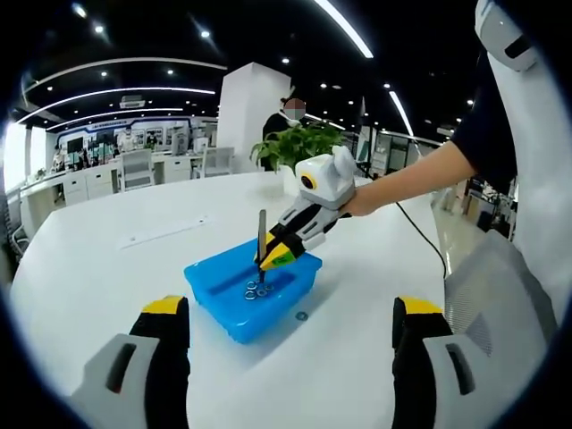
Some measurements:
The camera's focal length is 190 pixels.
Which one is more in the foreground, the loose washer at (301, 315) or the potted plant at (295, 144)?
A. the potted plant
B. the loose washer
B.
Point (217, 82) closer than point (274, 147)?
A. Yes
B. No
B.
Give me the depth of point (441, 268).
A. 0.687 m
B. 0.344 m
B.
